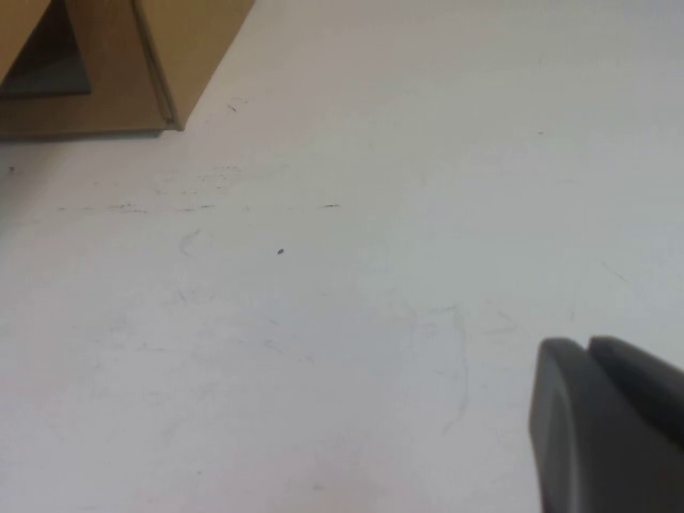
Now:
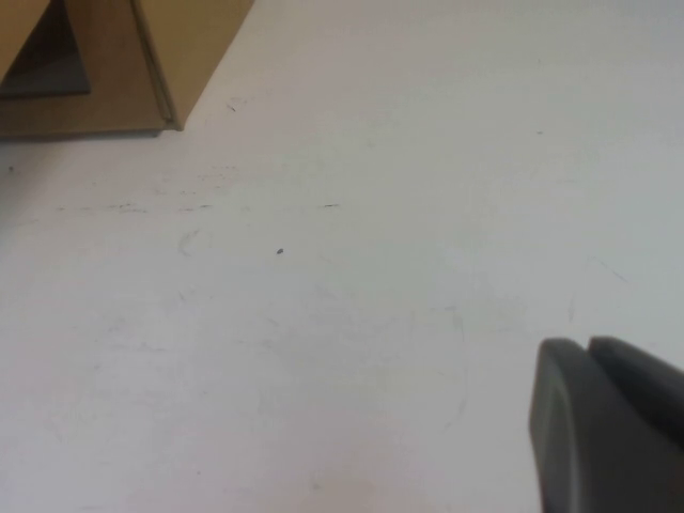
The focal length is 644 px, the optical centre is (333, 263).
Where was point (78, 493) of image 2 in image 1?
[78, 493]
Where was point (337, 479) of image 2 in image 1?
[336, 480]
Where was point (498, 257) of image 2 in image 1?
[498, 257]
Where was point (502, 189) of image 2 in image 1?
[503, 189]
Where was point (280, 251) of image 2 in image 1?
[281, 251]
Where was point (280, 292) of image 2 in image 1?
[280, 292]
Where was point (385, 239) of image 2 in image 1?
[385, 240]
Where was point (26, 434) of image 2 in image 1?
[26, 434]
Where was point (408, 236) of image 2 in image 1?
[409, 237]
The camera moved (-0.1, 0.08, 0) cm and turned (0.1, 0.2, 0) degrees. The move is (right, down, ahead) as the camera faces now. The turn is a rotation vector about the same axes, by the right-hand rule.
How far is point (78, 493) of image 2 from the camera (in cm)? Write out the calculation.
Same point in image 1: (78, 493)
Lens distortion: small
Without the rotation = (78, 493) rotated by (-0.1, -0.2, 0) degrees = (75, 495)
Shift in x = 75 − 78 = -3 px, too small to triangulate
Estimated depth ≈ 26.2 cm
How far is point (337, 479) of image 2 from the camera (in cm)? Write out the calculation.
Same point in image 1: (336, 480)
Lens distortion: small
Without the rotation = (336, 480) rotated by (-0.1, -0.2, 0) degrees = (334, 481)
Shift in x = 334 − 337 = -3 px, too small to triangulate
Estimated depth ≈ 25.2 cm
